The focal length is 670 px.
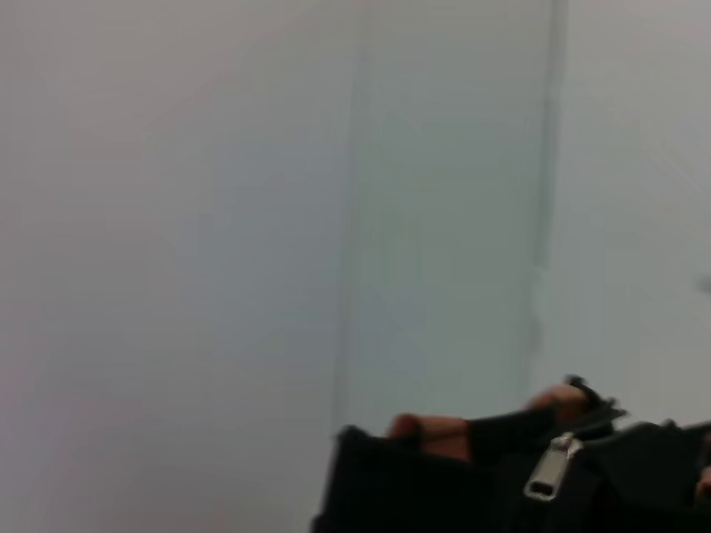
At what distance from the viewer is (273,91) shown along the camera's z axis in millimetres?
545

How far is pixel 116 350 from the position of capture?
0.46 meters

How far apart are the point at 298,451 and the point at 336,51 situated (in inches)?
13.68

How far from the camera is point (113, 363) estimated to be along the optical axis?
45.8cm

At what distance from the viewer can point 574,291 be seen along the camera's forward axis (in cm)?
84.1

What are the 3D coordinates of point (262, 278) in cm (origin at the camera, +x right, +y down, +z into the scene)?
(-6.9, 0.7, 54.3)

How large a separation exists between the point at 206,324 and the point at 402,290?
0.23 m

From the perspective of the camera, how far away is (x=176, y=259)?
48.7 cm

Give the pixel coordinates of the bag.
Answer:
(411, 489)

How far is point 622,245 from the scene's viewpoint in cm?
80.7

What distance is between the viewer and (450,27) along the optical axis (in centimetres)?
70.8

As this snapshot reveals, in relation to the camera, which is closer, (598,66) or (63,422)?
(63,422)

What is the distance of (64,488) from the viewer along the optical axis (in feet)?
1.44

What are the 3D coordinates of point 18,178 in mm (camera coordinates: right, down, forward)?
(-200, -55, 415)

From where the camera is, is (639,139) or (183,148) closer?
(183,148)

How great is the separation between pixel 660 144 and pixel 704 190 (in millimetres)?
70

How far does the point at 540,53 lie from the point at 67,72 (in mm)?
591

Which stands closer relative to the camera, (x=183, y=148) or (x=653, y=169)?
(x=183, y=148)
